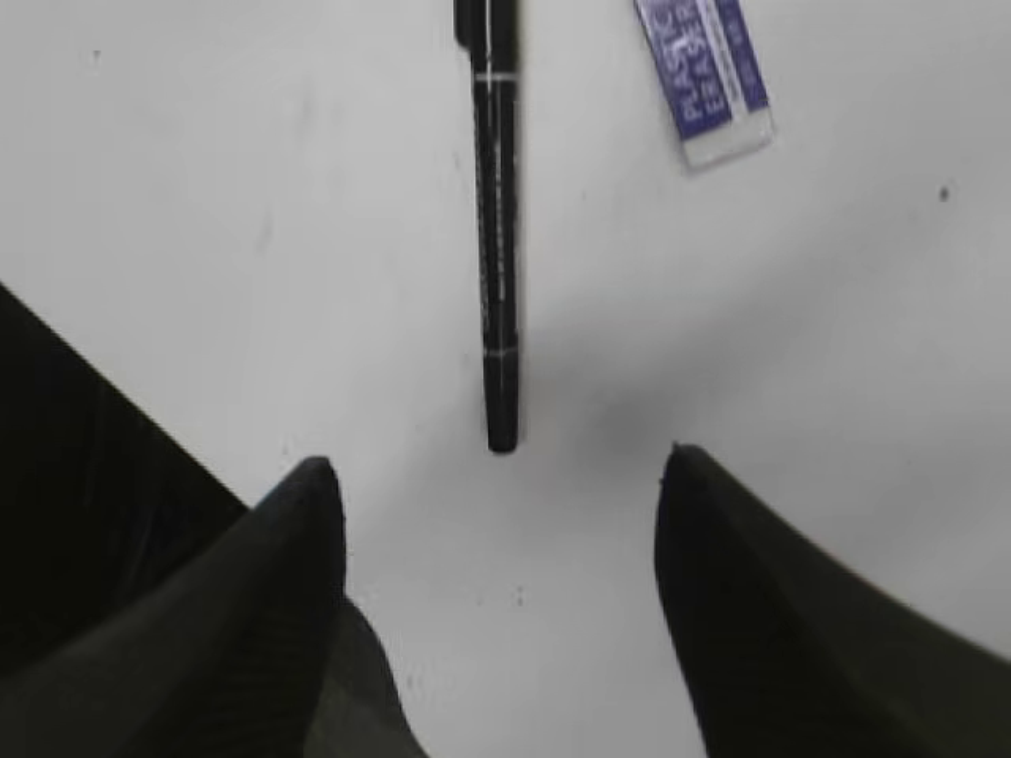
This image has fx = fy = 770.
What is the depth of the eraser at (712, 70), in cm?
15.4
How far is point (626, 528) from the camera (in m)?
0.206
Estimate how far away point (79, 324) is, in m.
0.211
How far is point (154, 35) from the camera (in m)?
0.184
